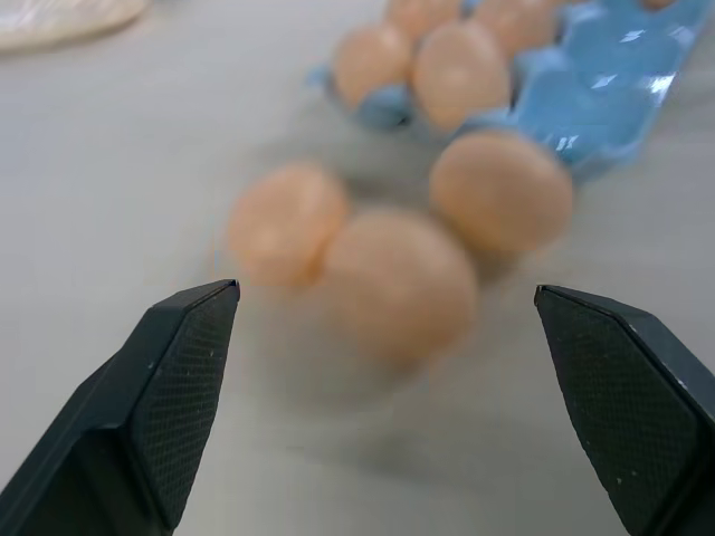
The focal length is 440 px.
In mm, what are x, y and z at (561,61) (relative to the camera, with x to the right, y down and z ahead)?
(85, -87, 181)

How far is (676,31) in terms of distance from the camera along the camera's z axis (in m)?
0.196

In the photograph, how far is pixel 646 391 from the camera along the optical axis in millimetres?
66

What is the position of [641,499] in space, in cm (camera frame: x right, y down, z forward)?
(4.3, 3.5, 6.6)

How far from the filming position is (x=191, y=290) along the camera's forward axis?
0.091m

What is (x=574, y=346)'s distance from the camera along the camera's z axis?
3.39 inches

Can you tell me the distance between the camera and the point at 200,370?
0.078m

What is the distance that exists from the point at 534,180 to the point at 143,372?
119 mm

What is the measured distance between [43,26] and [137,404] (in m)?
0.450

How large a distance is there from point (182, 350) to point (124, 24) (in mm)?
428

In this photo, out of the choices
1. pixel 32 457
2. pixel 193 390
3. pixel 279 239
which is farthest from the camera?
pixel 279 239

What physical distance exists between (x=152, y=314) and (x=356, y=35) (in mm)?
168

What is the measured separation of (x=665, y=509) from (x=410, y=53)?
19.0 cm

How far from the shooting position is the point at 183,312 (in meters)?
0.075

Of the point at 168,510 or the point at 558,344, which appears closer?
the point at 168,510

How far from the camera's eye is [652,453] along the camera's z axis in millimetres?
65

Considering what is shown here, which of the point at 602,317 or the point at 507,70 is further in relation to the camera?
the point at 507,70

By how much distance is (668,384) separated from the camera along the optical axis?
0.203 ft

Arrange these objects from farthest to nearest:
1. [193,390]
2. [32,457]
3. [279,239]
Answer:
1. [279,239]
2. [193,390]
3. [32,457]

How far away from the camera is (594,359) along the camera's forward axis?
3.10 inches

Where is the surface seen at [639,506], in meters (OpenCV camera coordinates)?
(0.043, 0.036, 0.067)

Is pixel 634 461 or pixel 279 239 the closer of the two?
pixel 634 461

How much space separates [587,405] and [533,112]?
0.433 feet
